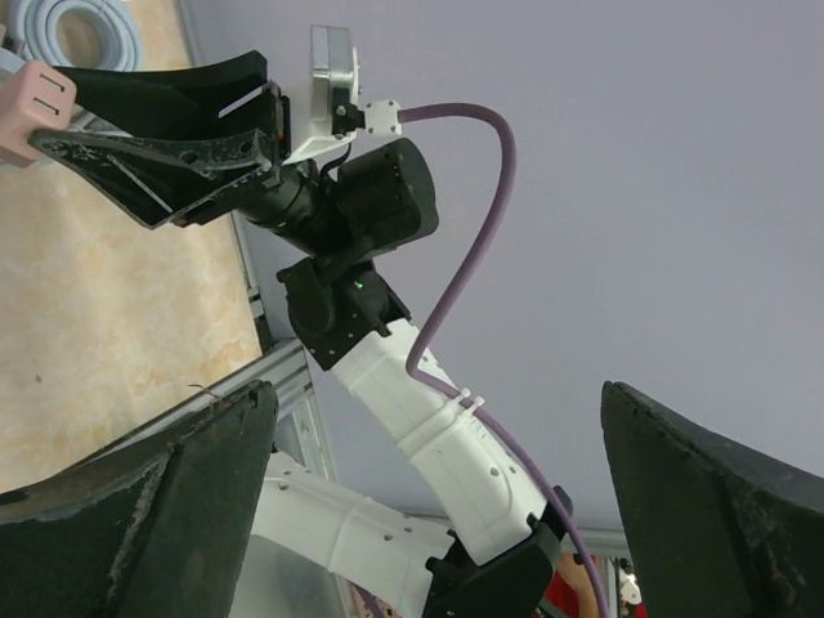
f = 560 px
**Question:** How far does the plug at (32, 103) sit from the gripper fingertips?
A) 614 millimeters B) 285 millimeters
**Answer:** B

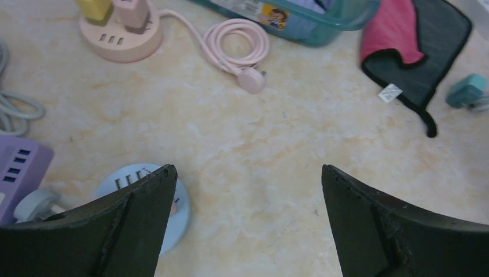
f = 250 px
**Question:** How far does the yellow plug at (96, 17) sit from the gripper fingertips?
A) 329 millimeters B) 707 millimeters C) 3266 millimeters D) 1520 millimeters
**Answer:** A

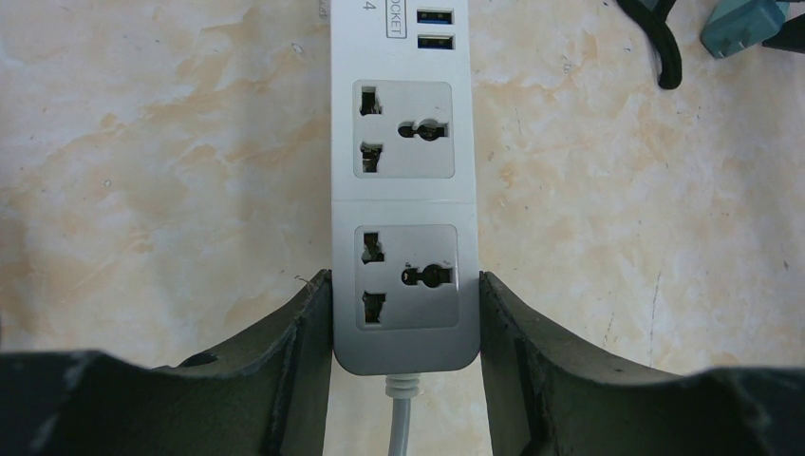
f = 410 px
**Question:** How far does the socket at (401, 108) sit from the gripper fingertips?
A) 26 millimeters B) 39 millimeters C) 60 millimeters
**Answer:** C

